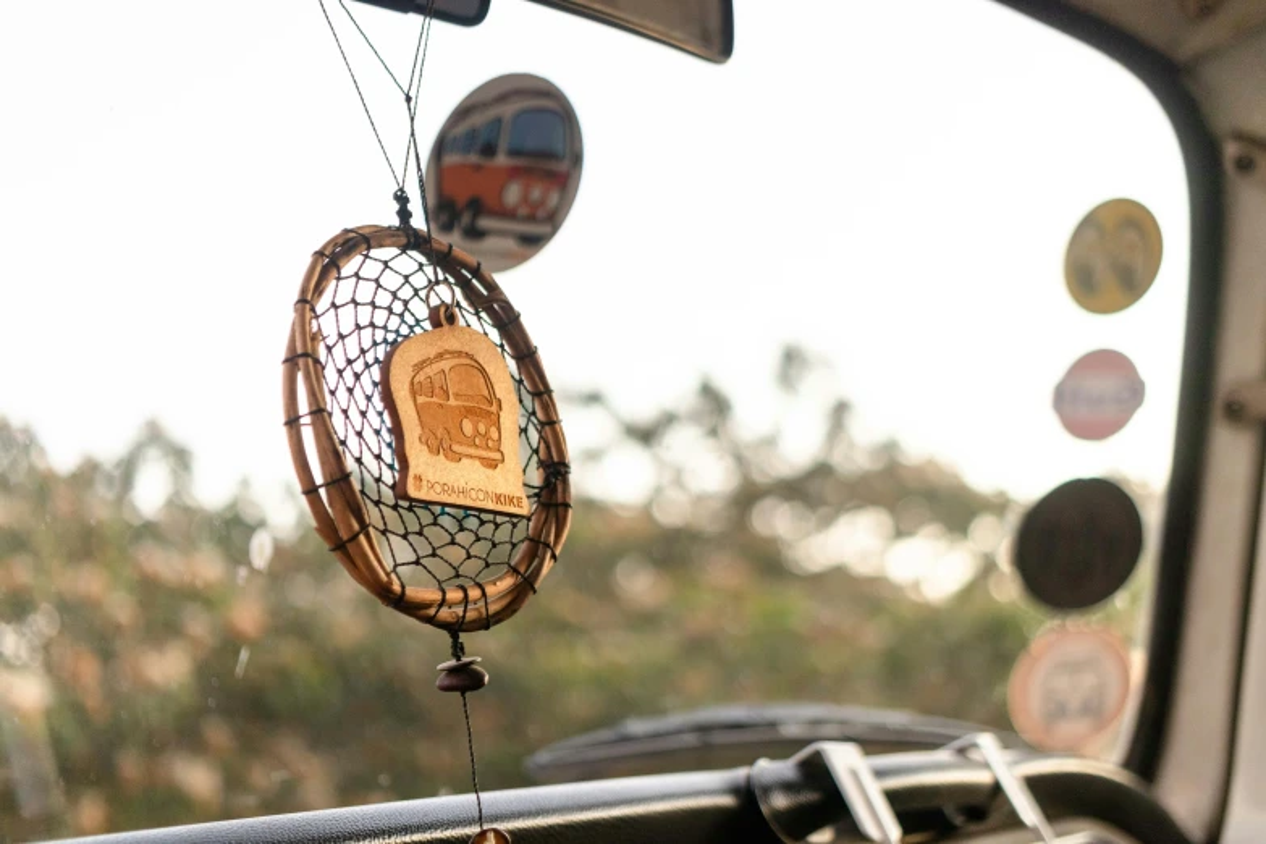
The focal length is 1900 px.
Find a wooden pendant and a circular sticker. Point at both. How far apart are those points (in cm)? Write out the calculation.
Wooden pendant: at (455, 419), depth ≈ 56.0 cm
Circular sticker: at (505, 170), depth ≈ 74.4 cm
Difference in the image plane ≈ 9.8 cm
Depth difference = 74.4 − 56.0 = 18.4 cm
Total distance = √(difference in the image plane² + depth difference²) = √(9.8² + 18.4²) = 20.8 cm
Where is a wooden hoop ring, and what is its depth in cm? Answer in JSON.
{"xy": [340, 479], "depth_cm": 53.8}
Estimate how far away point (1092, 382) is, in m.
1.04
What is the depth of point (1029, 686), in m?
1.04
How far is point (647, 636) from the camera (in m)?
0.94
